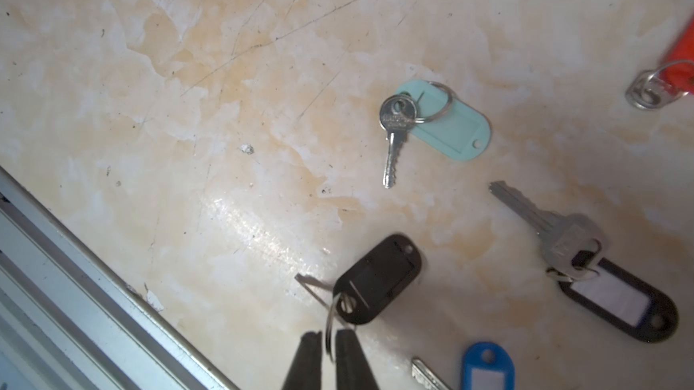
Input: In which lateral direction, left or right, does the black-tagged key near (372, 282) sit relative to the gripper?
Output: Going by the photo, right.
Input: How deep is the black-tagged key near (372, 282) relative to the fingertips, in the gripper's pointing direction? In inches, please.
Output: Estimated 1.4 inches.
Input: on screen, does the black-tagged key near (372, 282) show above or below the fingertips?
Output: In the shot, the black-tagged key near (372, 282) is above the fingertips.
